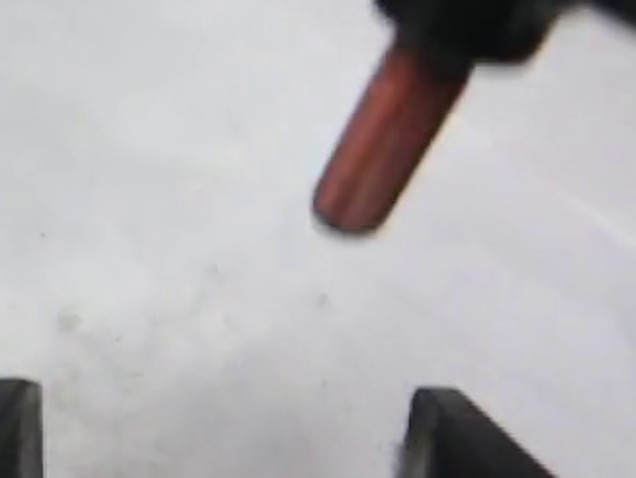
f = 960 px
Question: What's the range from the camera to point (607, 251)? Use m. Answer in JSON.
Answer: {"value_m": 0.751}

Question: in the picture how much farther away point (351, 18) is than point (139, 457)
Use m. Answer in JSON.
Answer: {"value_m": 0.402}

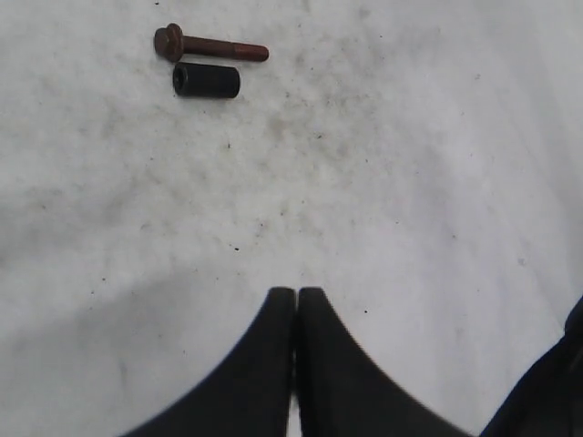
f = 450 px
Question: What's the range from the camera to point (80, 167)? Use m. Answer in JSON.
Answer: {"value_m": 0.213}

Question: in the picture how much farther away point (526, 45) is than point (322, 334)
Use m. Answer in JSON.
Answer: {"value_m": 0.451}

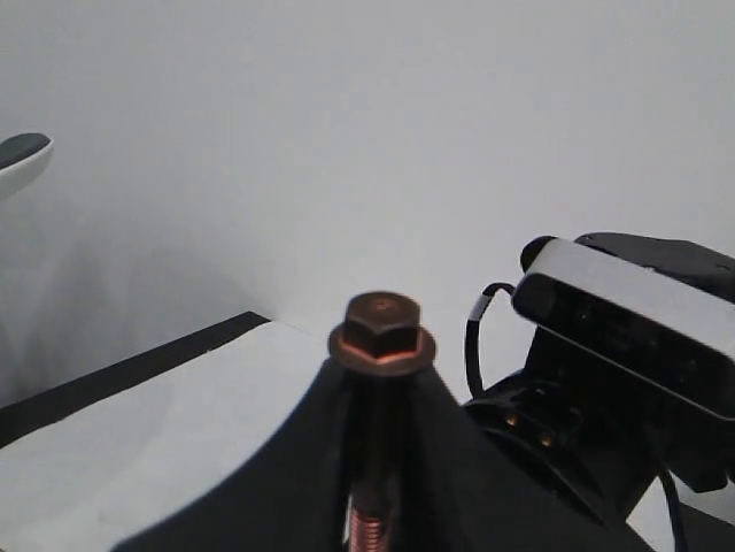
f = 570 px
Question: What's the range from the camera to point (36, 114)? Use m. Answer in JSON.
Answer: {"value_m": 1.004}

Question: in the picture how much farther away point (37, 292) is than point (280, 48)
Use m. Answer in JSON.
Answer: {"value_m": 0.344}

